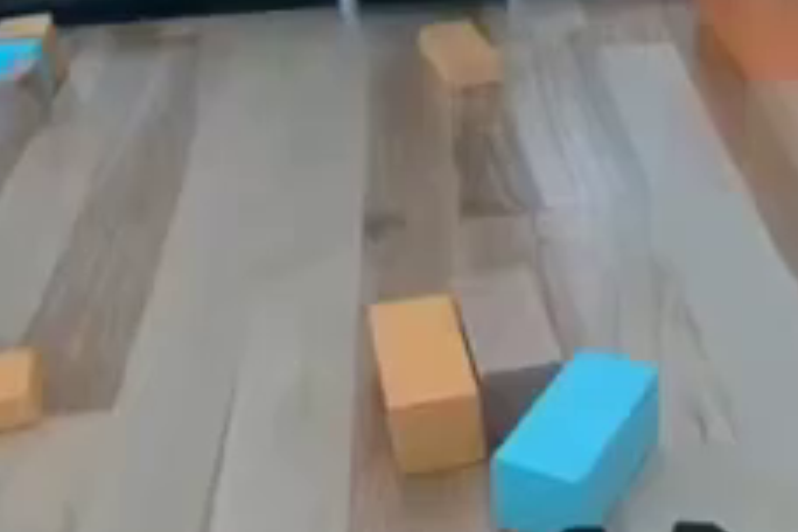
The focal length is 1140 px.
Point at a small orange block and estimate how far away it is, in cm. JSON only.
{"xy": [428, 379], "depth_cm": 37.0}
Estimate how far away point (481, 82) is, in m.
0.63
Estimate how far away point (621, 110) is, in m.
0.59
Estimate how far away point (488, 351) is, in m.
0.39
